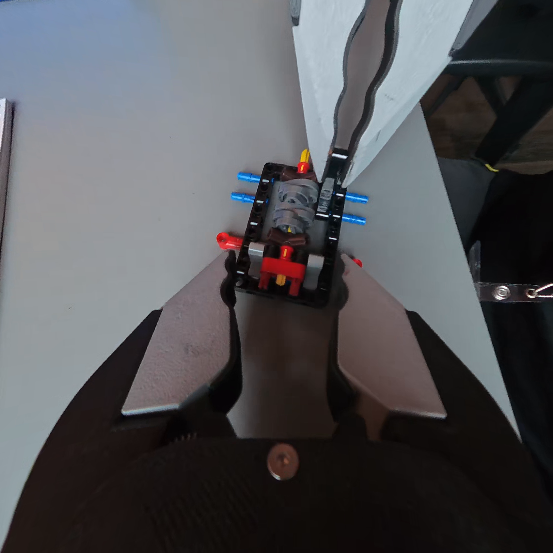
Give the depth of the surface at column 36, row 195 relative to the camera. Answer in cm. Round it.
18
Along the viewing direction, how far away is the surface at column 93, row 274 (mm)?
163
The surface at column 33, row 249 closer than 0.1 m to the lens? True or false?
False.
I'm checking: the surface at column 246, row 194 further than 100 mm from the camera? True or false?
True.
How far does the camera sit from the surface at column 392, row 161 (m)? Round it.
0.18
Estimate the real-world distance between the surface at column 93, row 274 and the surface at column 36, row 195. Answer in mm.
71
